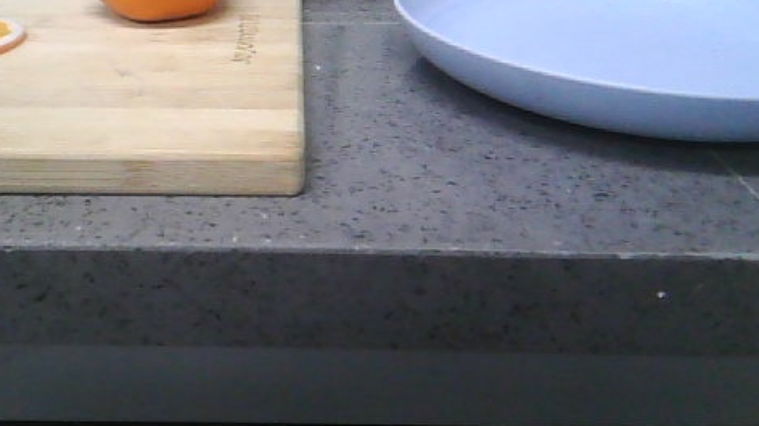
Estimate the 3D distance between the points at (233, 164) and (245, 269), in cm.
3.7
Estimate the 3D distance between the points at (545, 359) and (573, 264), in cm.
5.8
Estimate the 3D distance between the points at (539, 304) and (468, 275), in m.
0.026
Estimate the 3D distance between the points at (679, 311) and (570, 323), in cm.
3.4
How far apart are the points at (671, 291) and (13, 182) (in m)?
0.217
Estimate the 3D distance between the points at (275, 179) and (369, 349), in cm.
7.3
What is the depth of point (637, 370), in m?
0.286
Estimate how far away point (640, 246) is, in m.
0.244
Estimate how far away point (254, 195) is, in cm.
27.0
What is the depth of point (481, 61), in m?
0.307
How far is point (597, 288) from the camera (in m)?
0.248
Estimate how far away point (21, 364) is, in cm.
28.9
